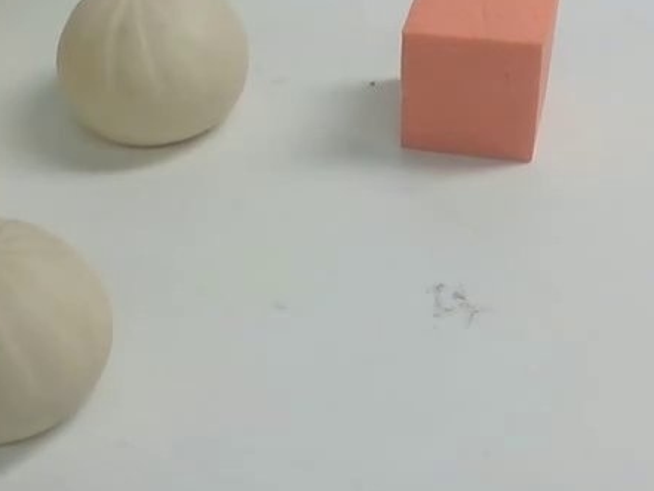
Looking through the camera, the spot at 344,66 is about thirty-nine centimetres away.
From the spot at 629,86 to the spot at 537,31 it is five centimetres.
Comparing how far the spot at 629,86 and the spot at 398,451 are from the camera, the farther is the spot at 629,86.
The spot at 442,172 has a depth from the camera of thirty-five centimetres.
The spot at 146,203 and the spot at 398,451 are ten centimetres apart.
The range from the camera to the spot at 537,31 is thirty-three centimetres.
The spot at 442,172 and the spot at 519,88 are three centimetres apart.
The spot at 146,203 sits thirty-five centimetres from the camera.
